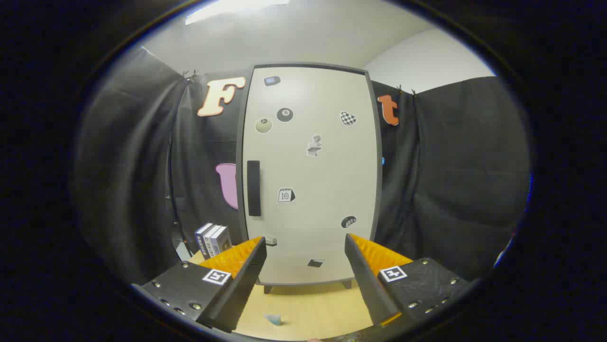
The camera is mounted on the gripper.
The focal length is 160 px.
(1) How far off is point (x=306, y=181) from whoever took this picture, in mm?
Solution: 377
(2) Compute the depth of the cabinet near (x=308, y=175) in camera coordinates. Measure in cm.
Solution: 37.6
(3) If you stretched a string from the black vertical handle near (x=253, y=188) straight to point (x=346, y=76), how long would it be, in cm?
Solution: 44.2
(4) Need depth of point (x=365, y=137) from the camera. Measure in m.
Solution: 0.379
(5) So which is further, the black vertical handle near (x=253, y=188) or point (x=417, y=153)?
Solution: point (x=417, y=153)
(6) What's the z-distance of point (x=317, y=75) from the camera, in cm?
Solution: 35.4
